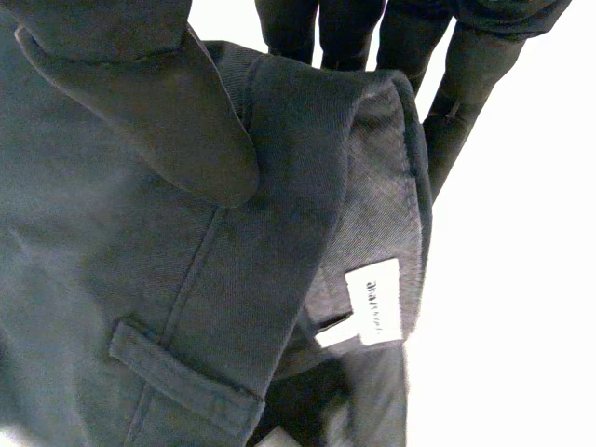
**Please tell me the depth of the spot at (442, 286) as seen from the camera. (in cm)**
Estimated at 65.3 cm.

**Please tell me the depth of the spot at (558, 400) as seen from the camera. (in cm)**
Estimated at 60.3 cm.

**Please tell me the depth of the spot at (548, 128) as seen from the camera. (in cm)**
Estimated at 59.4 cm.

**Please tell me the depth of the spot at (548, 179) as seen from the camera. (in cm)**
Estimated at 59.7 cm.

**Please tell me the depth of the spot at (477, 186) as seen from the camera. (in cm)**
Estimated at 63.0 cm.

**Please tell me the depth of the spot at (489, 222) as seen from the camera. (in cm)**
Estimated at 62.6 cm.

